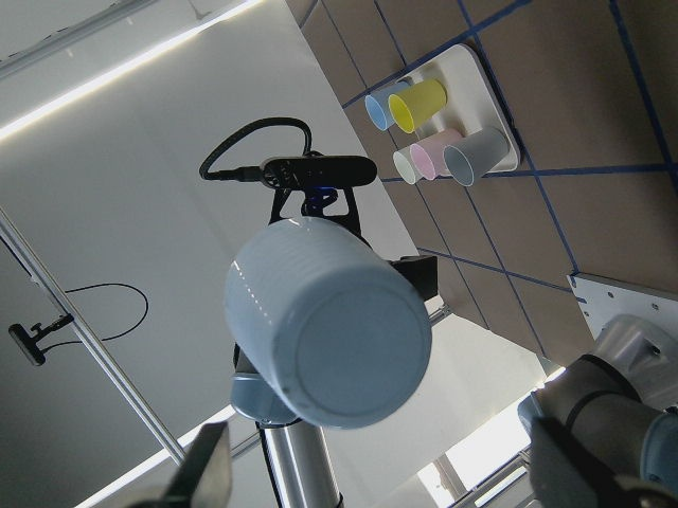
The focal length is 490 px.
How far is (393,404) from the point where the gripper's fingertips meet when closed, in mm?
52

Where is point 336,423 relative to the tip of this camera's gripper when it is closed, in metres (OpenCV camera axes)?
(-0.014, 0.014, 0.047)

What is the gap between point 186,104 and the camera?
2.230m

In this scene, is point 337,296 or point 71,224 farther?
point 71,224

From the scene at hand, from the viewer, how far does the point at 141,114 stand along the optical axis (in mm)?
2194

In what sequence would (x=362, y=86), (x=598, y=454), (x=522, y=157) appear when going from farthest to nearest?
(x=362, y=86)
(x=522, y=157)
(x=598, y=454)

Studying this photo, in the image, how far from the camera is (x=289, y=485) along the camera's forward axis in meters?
0.581

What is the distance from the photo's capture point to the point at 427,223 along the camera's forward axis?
4.335 feet

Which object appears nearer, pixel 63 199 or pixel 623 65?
pixel 623 65

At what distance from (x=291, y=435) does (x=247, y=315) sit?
392mm

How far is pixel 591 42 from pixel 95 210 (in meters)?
2.174

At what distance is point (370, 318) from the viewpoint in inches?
8.17

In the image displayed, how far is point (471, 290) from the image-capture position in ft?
4.285

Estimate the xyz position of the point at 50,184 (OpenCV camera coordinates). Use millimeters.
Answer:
(-1280, -306, 2163)

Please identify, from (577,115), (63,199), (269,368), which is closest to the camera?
(269,368)

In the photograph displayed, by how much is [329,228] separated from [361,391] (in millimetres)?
105

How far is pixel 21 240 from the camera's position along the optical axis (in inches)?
48.61

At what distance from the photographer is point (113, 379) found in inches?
52.73

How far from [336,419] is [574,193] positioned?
0.642 metres

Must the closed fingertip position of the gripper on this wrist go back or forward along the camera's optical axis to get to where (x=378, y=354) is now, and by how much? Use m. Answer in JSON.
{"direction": "forward", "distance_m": 0.049}

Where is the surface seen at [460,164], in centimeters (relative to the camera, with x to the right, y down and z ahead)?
(20.2, -15.2, 83.5)

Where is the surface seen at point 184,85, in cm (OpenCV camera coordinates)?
(-70.3, -76.0, 221.4)

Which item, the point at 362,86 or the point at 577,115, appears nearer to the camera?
the point at 577,115

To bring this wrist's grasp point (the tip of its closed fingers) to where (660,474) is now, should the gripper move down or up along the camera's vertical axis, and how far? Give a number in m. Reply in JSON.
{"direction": "down", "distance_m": 0.178}

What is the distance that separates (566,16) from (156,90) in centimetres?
200.4

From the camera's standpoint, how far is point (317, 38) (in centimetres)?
127.8

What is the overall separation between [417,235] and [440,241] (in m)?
0.135
